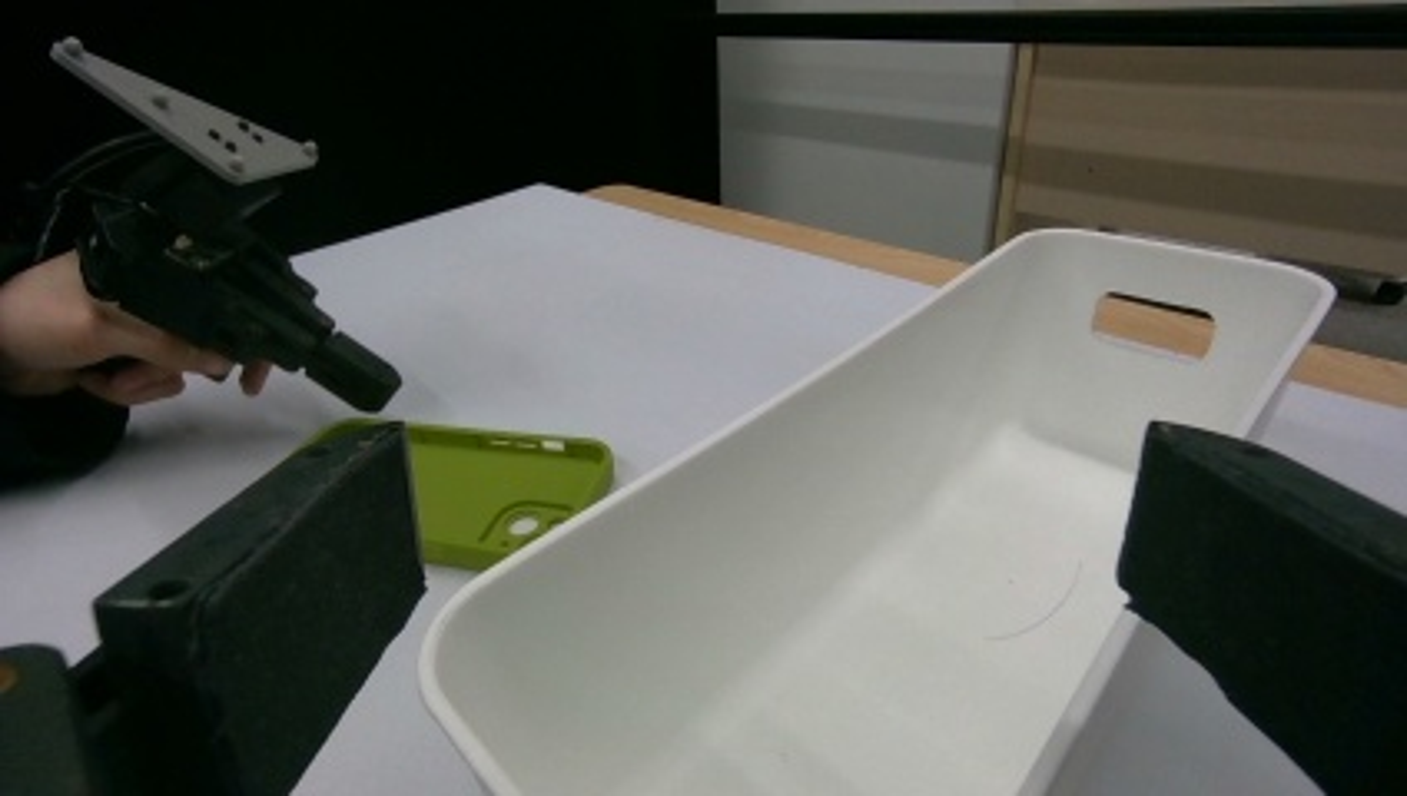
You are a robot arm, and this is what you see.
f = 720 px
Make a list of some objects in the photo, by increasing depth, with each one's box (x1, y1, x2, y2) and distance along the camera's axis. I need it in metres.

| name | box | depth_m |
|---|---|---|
| white plastic bin | [421, 232, 1331, 796] | 0.258 |
| green phone case | [405, 425, 614, 570] | 0.312 |

